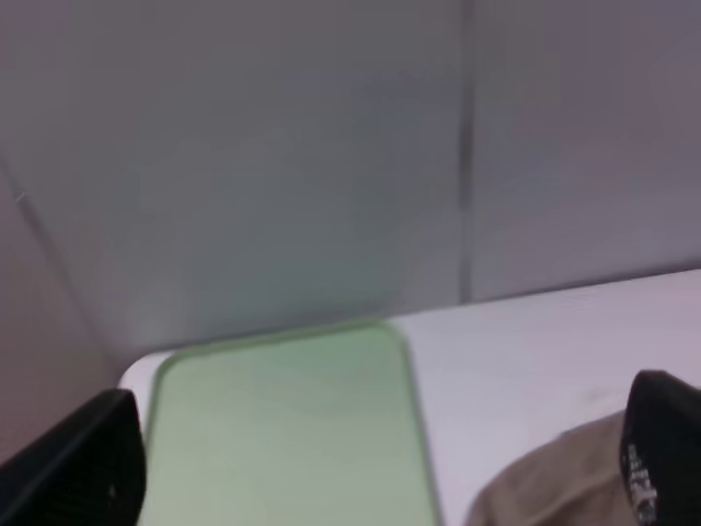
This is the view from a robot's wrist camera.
Measure the jeans at (548, 488) to the tray at (284, 429), straight line.

About 25.7 centimeters

Estimate the distance from the camera to the spot at pixel (443, 91).

About 53.8 centimeters

Range to the jeans at (548, 488)?

About 51.0 centimeters

